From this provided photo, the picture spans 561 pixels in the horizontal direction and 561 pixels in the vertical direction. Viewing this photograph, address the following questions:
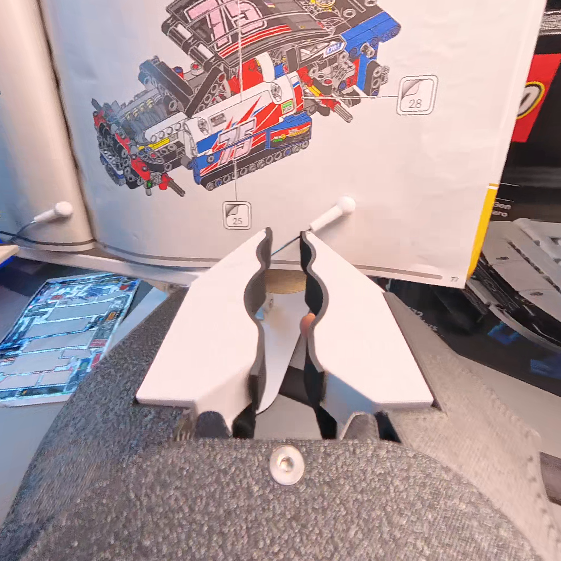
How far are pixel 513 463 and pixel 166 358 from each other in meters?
0.07

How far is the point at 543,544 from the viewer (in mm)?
46

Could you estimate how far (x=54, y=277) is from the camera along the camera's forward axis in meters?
0.48

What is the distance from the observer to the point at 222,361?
7.4 cm

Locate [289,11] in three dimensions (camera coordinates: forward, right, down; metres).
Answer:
(0.123, 0.004, -0.122)

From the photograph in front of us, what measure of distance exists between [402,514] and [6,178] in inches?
10.85

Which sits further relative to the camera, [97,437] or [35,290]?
[35,290]

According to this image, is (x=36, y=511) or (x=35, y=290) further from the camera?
(x=35, y=290)

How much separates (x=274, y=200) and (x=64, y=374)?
1.124 ft

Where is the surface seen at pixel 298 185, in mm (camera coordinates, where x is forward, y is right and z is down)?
(152, 10, -51)

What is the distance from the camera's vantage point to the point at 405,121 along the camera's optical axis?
13.1 cm

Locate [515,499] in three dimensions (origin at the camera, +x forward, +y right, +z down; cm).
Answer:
(5.1, 3.9, 3.6)

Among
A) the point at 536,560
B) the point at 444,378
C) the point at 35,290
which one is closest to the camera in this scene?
the point at 536,560

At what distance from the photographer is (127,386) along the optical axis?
0.225 feet

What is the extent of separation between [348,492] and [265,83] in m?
0.16

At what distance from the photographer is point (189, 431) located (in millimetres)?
64

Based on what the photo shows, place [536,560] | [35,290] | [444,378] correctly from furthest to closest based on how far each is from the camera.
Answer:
1. [35,290]
2. [444,378]
3. [536,560]

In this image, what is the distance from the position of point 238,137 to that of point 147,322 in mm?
109

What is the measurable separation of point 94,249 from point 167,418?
0.20m

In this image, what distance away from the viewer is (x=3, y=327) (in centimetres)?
42.0

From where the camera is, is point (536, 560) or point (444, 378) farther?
point (444, 378)

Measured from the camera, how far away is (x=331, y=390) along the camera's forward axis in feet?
0.24

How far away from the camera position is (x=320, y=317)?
0.281 feet
